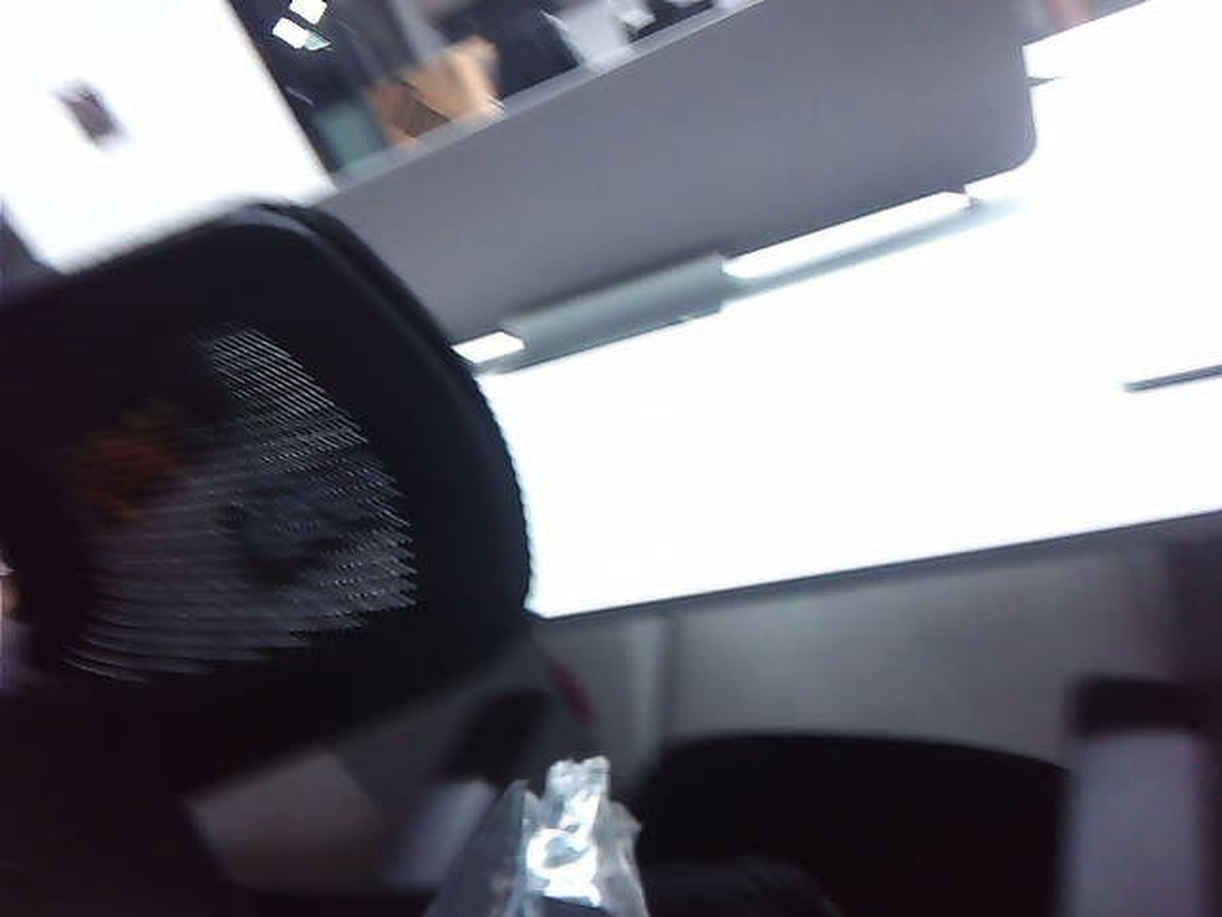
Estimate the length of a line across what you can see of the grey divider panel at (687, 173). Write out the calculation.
True span ≈ 29.0 cm
Endpoints: (650, 51), (712, 252)
Span in the image = √((712 − 650)² + (252 − 51)²) = 210 px
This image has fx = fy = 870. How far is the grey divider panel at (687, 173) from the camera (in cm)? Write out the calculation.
Depth = focal length × true span ÷ span in the image = 870 × 29.0 ÷ 210 = 120.1 cm
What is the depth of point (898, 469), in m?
0.77
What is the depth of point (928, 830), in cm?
77.2
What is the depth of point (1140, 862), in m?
0.55
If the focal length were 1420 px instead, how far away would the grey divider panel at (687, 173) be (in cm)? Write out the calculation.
Depth = focal length × true span ÷ span in the image = 1420 × 29.0 ÷ 210 = 196.1 cm
